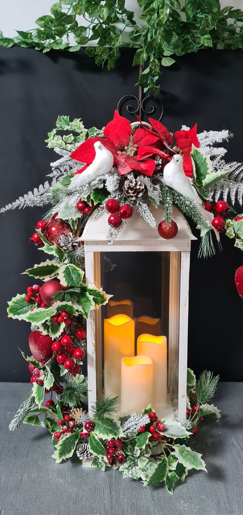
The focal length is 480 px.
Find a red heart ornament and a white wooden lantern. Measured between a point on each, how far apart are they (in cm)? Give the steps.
Red heart ornament: at (40, 345), depth ~ 113.3 cm
White wooden lantern: at (148, 297), depth ~ 110.0 cm
Gap in the image plane ~ 27.8 cm
Depth gap = 113.3 - 110.0 = 3.3 cm
Total distance = sqrt(gap in the image plane**2 + depth gap**2) = sqrt(27.8**2 + 3.3**2) = 28.0 cm
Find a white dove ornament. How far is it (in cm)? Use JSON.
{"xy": [184, 185], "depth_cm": 98.3}
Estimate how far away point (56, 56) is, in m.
1.310
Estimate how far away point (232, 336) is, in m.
1.480
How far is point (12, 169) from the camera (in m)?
1.378
